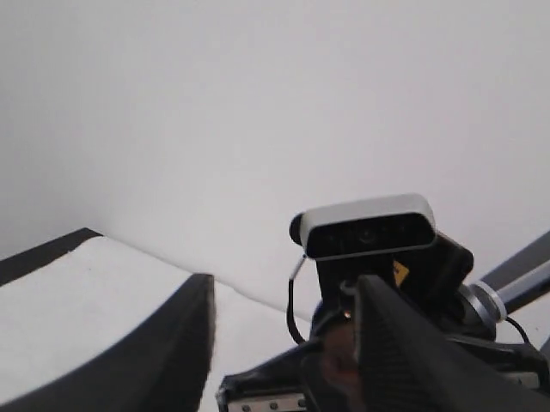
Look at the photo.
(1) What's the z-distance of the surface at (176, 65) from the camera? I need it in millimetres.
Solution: The camera is 682mm from the surface at (176, 65).
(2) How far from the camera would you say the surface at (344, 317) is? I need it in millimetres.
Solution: It's 214mm away.
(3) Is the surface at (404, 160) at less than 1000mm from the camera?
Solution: Yes
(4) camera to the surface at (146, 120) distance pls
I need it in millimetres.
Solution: I'd say 731mm.
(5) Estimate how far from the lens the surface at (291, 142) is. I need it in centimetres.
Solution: I'd say 66.8cm.
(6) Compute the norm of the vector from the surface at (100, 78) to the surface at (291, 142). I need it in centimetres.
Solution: I'd say 34.7cm.
